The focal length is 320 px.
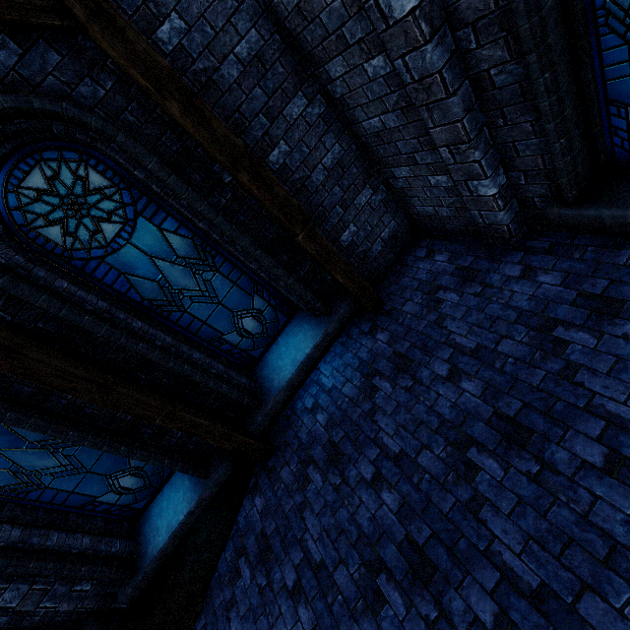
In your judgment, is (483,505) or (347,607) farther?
(347,607)

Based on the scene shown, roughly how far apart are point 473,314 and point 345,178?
2.53 metres

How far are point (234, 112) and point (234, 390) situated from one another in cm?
346

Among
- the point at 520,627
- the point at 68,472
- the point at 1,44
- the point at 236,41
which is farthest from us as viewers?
the point at 68,472

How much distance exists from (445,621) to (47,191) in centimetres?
551

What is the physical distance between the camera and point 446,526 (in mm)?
2924

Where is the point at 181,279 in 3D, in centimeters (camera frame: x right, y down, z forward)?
(-179, -48, 423)

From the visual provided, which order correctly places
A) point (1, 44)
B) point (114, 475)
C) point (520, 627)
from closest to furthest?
1. point (520, 627)
2. point (1, 44)
3. point (114, 475)

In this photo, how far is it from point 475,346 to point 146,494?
5.33 metres

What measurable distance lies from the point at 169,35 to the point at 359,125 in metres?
2.27

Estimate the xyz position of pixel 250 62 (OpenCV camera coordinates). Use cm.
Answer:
(-72, -280, 350)

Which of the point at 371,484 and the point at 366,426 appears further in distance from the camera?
the point at 366,426

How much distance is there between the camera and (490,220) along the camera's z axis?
392 centimetres

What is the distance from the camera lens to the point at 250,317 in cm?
488

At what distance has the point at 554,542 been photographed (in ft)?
7.93

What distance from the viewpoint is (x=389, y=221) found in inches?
200

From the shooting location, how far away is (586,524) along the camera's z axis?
2.36 meters

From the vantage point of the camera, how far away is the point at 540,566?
94.3 inches

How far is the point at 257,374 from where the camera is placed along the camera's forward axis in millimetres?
5082

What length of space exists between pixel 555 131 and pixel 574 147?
0.98 ft

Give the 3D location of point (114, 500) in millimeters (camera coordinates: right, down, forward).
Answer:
(-3026, 2803, 4758)

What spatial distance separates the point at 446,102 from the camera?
292 cm

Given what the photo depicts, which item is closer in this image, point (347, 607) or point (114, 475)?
point (347, 607)
